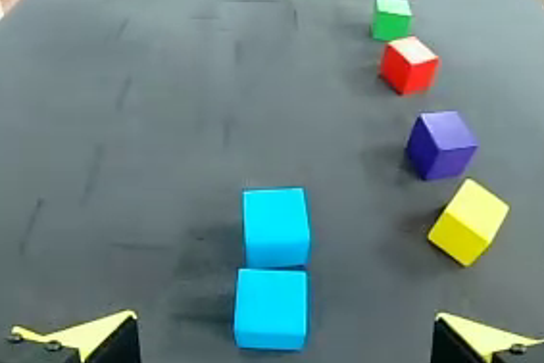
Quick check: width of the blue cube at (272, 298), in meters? Maybe 0.031 meters.
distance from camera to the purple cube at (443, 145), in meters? Roughly 0.229 meters from the viewpoint.
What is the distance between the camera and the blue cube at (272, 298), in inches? 6.7 inches from the camera.
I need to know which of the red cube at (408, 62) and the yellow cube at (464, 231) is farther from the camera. The red cube, by depth.
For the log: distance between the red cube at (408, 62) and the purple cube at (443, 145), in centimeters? Approximately 8.1 centimeters.
